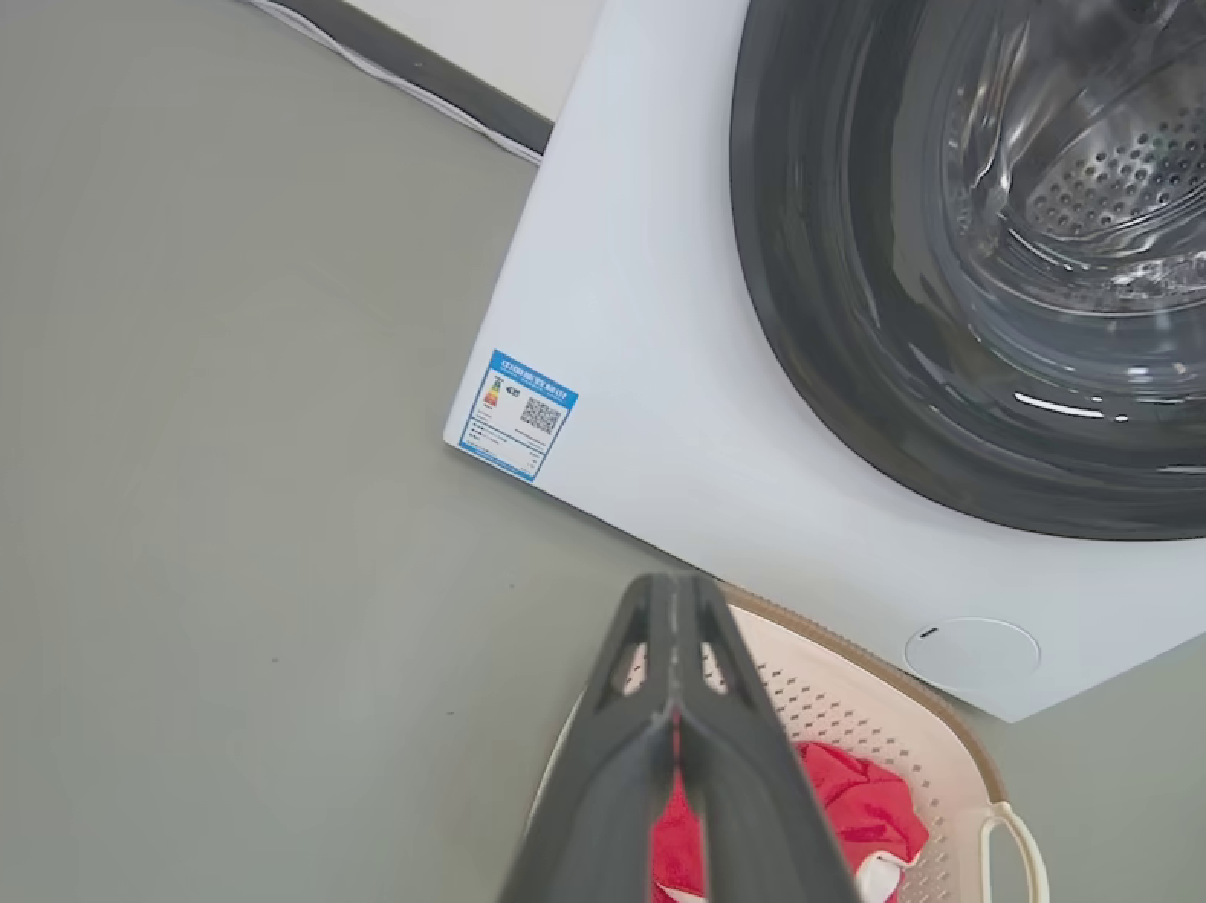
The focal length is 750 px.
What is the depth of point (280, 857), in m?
0.412
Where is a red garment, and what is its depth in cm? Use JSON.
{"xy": [861, 792], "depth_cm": 50.2}
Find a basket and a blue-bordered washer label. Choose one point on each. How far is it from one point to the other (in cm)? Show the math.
Basket: pixel (853, 703), depth ≈ 53.7 cm
Blue-bordered washer label: pixel (521, 405), depth ≈ 56.0 cm
Gap across the image ≈ 32.7 cm
Depth gap = 56.0 - 53.7 = 2.3 cm
Straight-line distance = sqrt(gap across the image^2 + depth gap^2) = sqrt(32.7^2 + 2.3^2) = 32.8 cm
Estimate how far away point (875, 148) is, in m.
0.382
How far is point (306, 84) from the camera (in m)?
0.847
